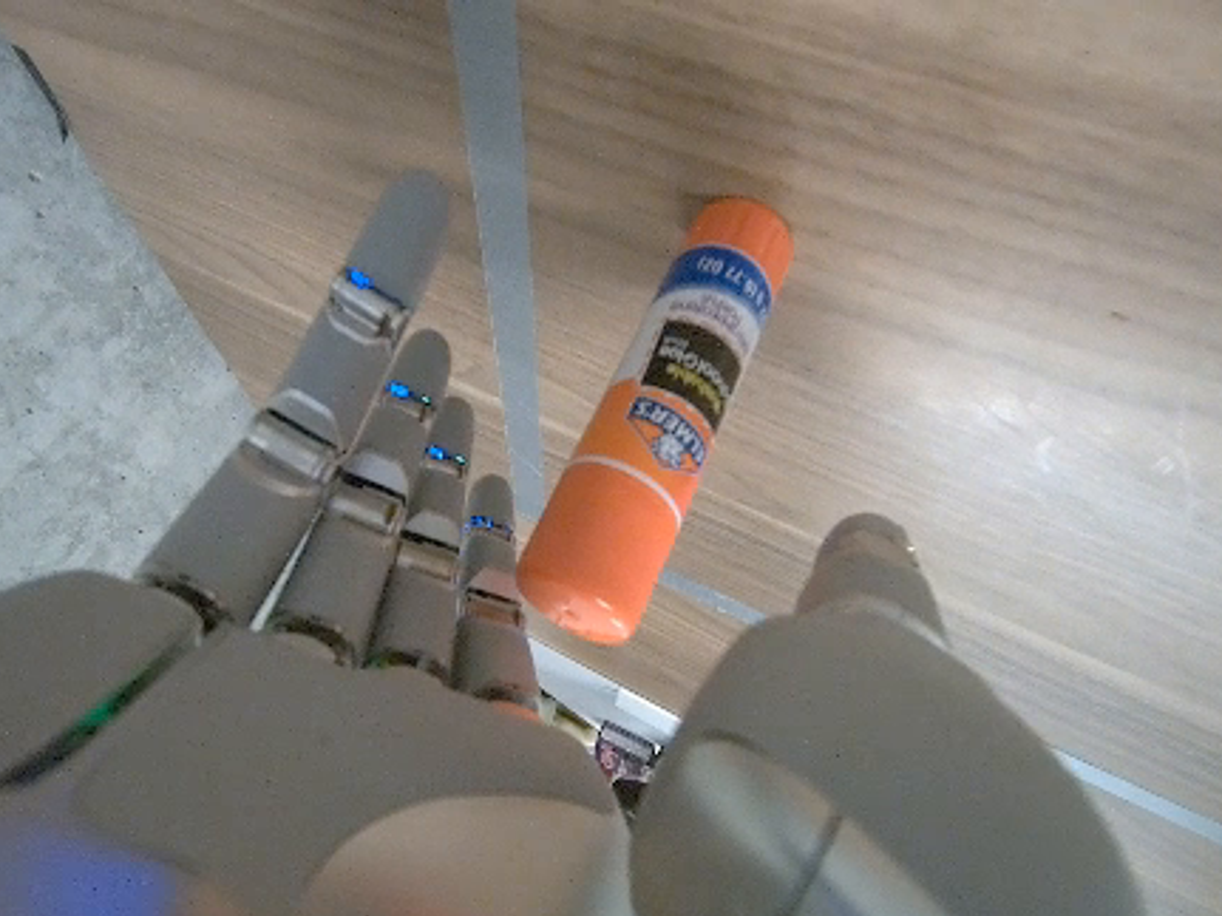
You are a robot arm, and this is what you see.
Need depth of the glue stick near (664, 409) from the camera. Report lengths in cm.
12.7 centimeters

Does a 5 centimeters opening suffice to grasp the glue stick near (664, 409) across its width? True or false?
true

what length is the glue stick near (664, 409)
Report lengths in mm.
103 millimeters

